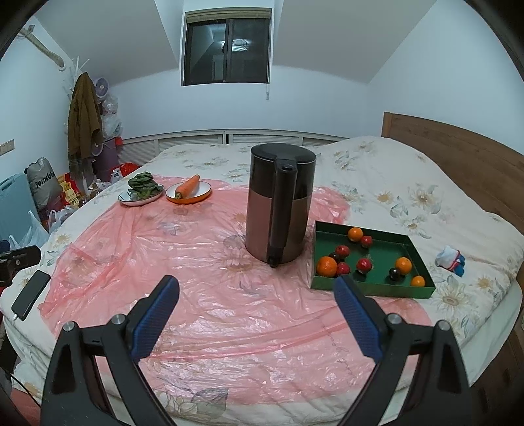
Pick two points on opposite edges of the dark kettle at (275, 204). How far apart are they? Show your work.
Real span ≈ 12.8 cm
Edges: (247, 202), (309, 207)
Apparent span = √((309 − 247)² + (207 − 202)²) = 62 px
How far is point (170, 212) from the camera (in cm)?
57.9
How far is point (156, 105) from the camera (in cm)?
175.5
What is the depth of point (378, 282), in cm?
36.2
